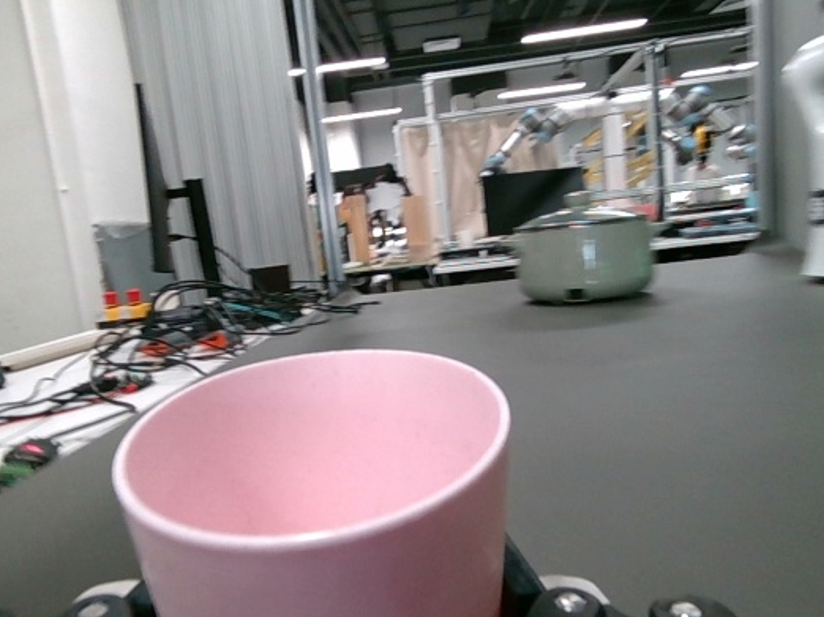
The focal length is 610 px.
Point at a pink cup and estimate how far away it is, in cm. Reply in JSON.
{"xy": [310, 494], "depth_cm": 14.0}
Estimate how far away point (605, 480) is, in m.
0.355
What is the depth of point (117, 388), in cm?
81.8
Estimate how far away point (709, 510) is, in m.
0.305
